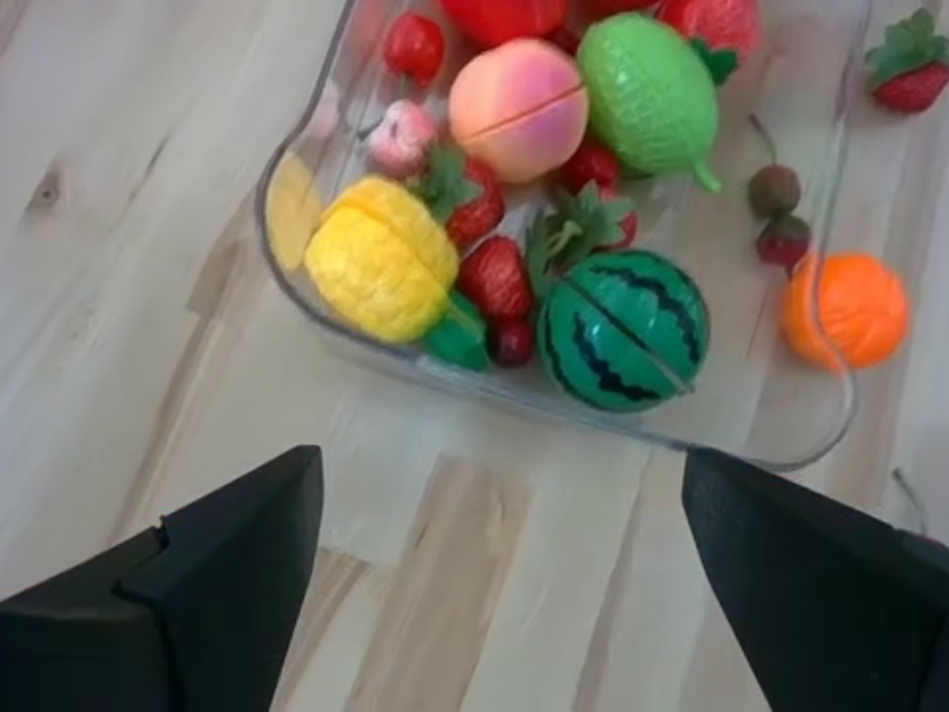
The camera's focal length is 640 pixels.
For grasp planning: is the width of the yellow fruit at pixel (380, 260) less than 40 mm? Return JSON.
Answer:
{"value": false}
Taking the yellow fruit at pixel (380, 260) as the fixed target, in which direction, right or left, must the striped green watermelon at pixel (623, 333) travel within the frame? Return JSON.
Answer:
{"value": "left"}
